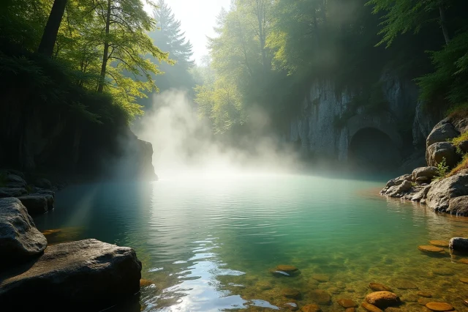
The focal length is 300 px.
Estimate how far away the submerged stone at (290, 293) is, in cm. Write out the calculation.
Edges: (282, 291), (301, 295)
Actual size ~ 24.3 cm
Size in the image = sqrt((301 - 282)**2 + (295 - 291)**2) = 19 px
Distance = focal length * actual size / size in the image = 300 * 24.3 / 19 = 383.7 cm
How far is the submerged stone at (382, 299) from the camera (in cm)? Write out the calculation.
Edges: (365, 301), (399, 297)
Actual size ~ 39.1 cm
Size in the image = sqrt((399 - 365)**2 + (301 - 297)**2) = 34 px
Distance = focal length * actual size / size in the image = 300 * 39.1 / 34 = 345.0 cm
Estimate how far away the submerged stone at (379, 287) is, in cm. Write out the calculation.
Edges: (368, 287), (390, 287)
Actual size ~ 27.2 cm
Size in the image = 390 - 368 = 22 px
Distance = focal length * actual size / size in the image = 300 * 27.2 / 22 = 370.9 cm
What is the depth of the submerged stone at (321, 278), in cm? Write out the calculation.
Edges: (312, 277), (329, 279)
Actual size ~ 23.6 cm
Size in the image = sqrt((329 - 312)**2 + (279 - 277)**2) = 17 px
Distance = focal length * actual size / size in the image = 300 * 23.6 / 17 = 416.5 cm
